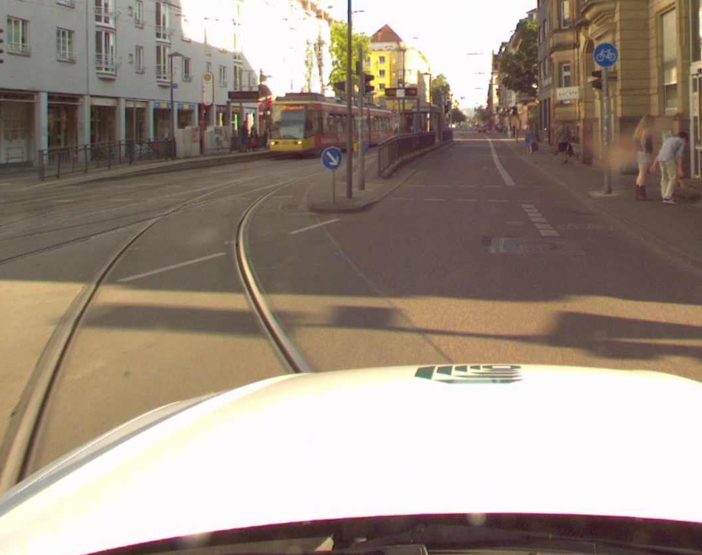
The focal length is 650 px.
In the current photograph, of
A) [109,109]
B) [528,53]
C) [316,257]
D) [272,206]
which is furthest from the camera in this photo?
[528,53]

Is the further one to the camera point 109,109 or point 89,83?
point 109,109

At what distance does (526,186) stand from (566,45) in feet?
55.4

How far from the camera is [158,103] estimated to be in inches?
1672

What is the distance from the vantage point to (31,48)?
30.6 metres

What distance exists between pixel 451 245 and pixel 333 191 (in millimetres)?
6850

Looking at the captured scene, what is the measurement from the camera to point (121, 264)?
697 centimetres

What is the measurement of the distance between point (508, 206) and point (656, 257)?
216 inches

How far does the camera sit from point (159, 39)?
4131 centimetres

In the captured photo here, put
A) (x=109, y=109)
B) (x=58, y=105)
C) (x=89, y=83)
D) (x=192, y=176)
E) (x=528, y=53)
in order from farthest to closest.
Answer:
(x=528, y=53)
(x=109, y=109)
(x=58, y=105)
(x=89, y=83)
(x=192, y=176)

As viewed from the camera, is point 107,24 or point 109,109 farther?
point 109,109

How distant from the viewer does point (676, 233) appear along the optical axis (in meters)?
8.25

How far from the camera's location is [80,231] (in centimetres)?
929

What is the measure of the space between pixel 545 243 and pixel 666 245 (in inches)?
65.3

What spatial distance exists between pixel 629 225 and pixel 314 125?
26.0m

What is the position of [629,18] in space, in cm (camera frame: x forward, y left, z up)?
(1756, -844, 755)

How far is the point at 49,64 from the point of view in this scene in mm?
32038

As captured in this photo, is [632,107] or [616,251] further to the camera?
[632,107]

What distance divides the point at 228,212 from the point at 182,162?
1556 cm

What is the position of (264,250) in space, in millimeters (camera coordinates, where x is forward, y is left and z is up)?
(7506, 889, 322)

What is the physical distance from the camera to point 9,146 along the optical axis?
100 ft

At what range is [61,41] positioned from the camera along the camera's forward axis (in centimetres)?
3281

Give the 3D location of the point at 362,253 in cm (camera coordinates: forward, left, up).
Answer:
(733, -16, 27)
